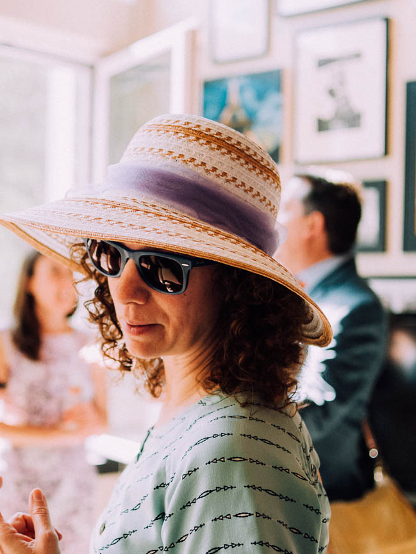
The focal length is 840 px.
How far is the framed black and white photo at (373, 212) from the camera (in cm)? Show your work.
Edge pixels: (372, 180), (370, 251)
True size ≈ 29.5 cm
Apparent size = √((372 − 370)² + (251 − 180)²) = 71 px
Distance from the camera = focal length × true size ÷ apparent size = 840 × 29.5 ÷ 71 = 349.0 cm
